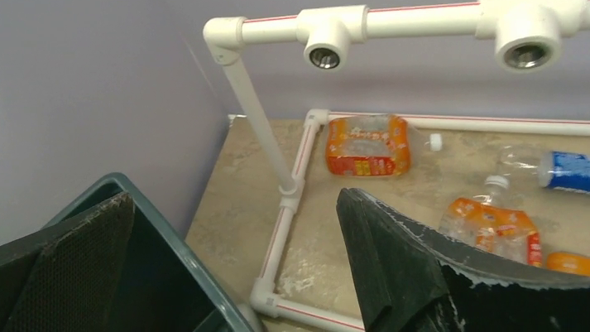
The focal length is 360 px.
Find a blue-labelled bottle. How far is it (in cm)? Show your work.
Location: (571, 172)
Edges: (550, 188), (555, 152)
Span in the image = √((555 − 550)² + (188 − 152)²) = 36 px
Physical span ≈ 5.3 cm
Depth = focal length × physical span ÷ span in the image = 360 × 5.3 ÷ 36 = 53.0 cm
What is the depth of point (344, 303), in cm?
53.7
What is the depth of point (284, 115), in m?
0.808
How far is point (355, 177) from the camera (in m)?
0.658
